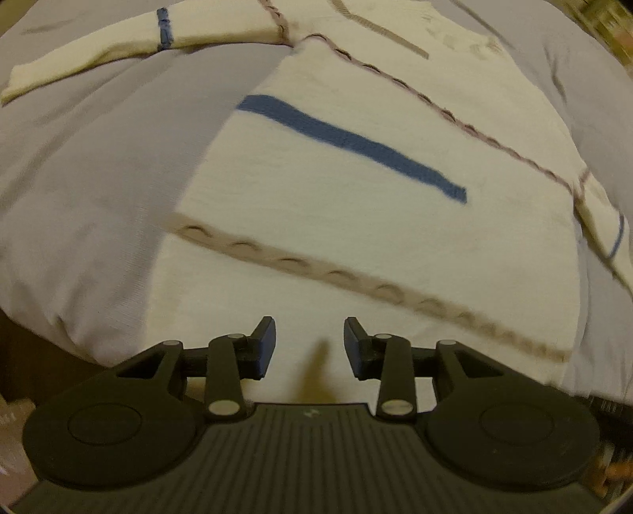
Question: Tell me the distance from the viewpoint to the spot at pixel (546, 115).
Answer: 32.0 cm

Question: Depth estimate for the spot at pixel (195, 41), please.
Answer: 22.5 cm

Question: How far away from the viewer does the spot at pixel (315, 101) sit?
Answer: 21.5 cm

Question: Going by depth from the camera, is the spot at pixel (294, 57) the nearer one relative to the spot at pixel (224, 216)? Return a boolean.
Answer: false

